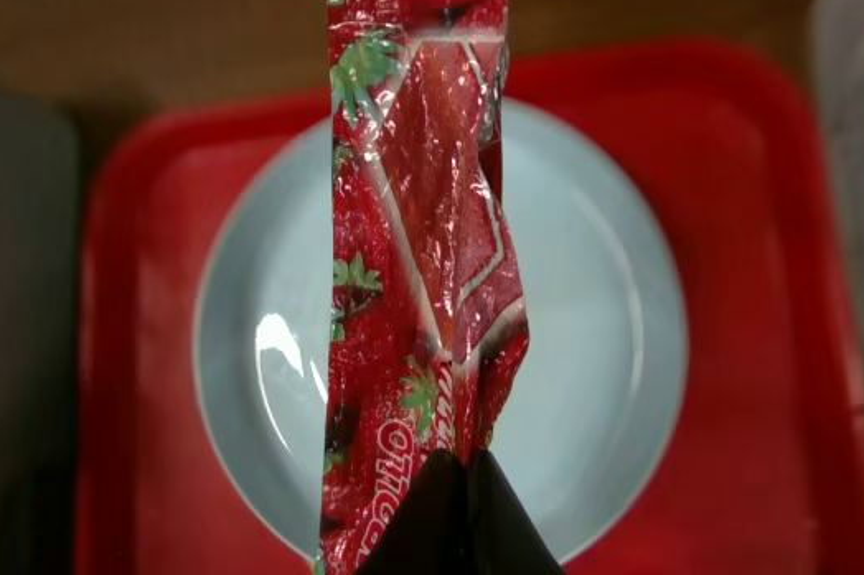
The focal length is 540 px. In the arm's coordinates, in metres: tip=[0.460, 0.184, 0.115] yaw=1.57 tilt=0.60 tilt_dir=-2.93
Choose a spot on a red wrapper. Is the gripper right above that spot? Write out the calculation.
Red wrapper: at (429, 322)
Spot straight below the gripper: (502, 414)
Error right in the image ≈ -0.006 m
Error up in the image ≈ 0.026 m
Image right, in the arm's axes = (cos(yaw), sin(yaw)) = (cos(1.57), sin(1.57)) = (0.001, 1.000)
Image up, in the arm's axes = (-sin(yaw), cos(yaw)) = (-1.000, 0.001)
Move = error right × image right + error up × image up = -0.006 × (0.001, 1.000) + 0.026 × (-1.000, 0.001) = (-0.026, -0.006) m
Goal = tip + move = (0.460, 0.184) + (-0.026, -0.006) = (0.434, 0.178) m
Length of the move = √((-0.026)² + (-0.006)²) = 0.027 m
Lined up (within 0.02 m)? 0.027 ≥ 0.02, so no
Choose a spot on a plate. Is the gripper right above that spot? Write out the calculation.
Plate: at (584, 429)
Spot straight below the gripper: (502, 414)
Error right in the image ≈ 0.030 m
Error up in the image ≈ -0.005 m
Image right, in the arm's axes = (cos(yaw), sin(yaw)) = (cos(1.57), sin(1.57)) = (0.001, 1.000)
Image up, in the arm's axes = (-sin(yaw), cos(yaw)) = (-1.000, 0.001)
Move = error right × image right + error up × image up = 0.030 × (0.001, 1.000) + (-0.005) × (-1.000, 0.001) = (0.005, 0.030) m
Goal = tip + move = (0.460, 0.184) + (0.005, 0.030) = (0.465, 0.214) m
Length of the move = √(0.005² + 0.030²) = 0.030 m
Lined up (within 0.02 m)? 0.030 ≥ 0.02, so no
